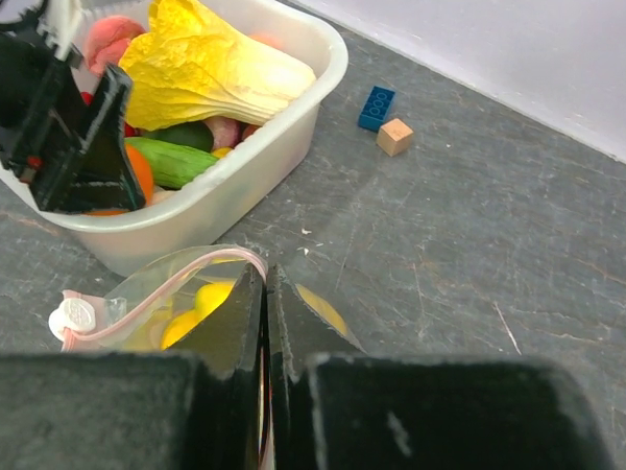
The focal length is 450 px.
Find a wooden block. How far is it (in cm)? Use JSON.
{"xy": [396, 135], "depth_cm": 55.0}
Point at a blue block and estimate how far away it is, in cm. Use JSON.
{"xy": [375, 110], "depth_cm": 58.6}
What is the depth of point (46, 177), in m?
0.279
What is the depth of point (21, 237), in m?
0.497
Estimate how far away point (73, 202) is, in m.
0.303
